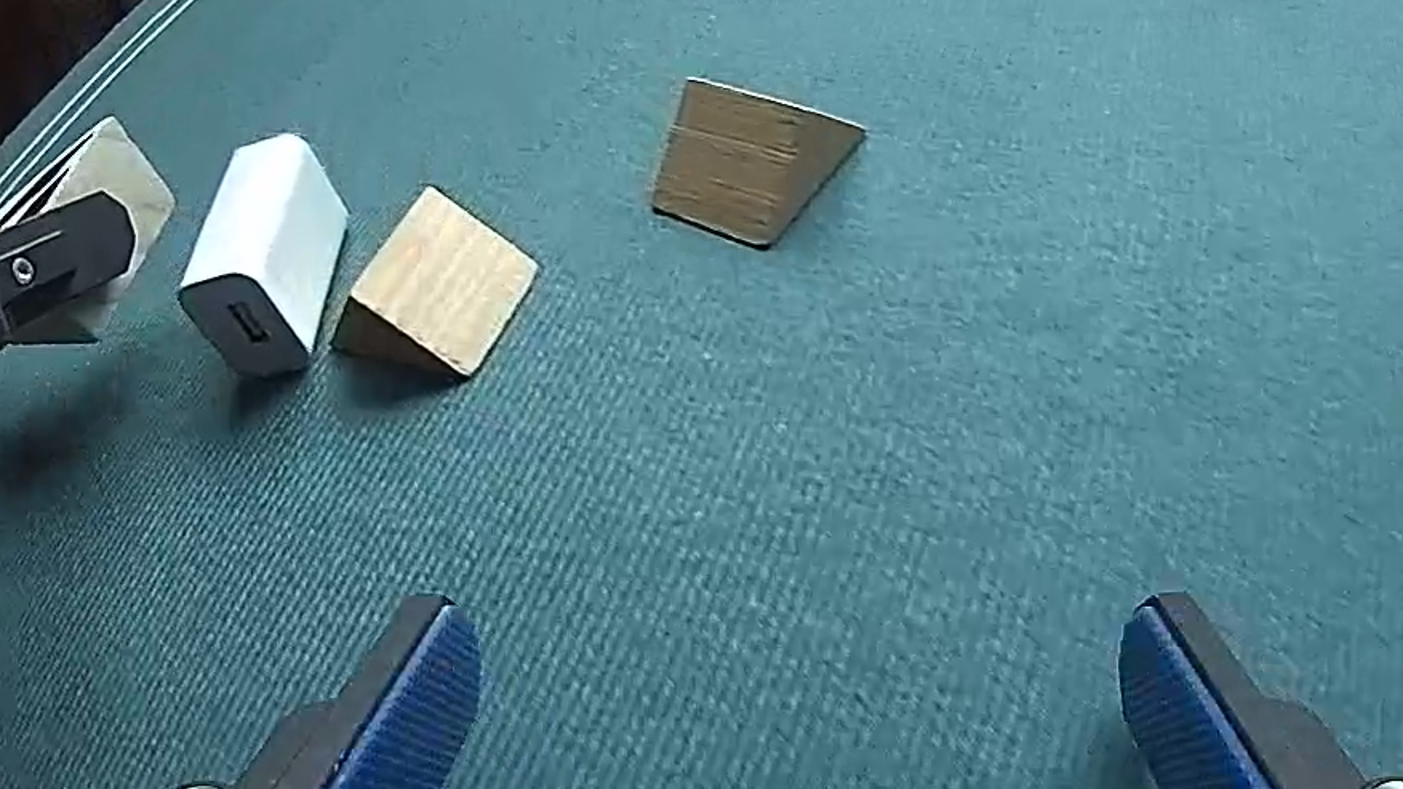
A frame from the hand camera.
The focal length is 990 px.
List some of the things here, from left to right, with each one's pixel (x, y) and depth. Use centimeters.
1. white power adapter: [261, 266], 16.8 cm
2. wooden triangular block: [741, 165], 18.8 cm

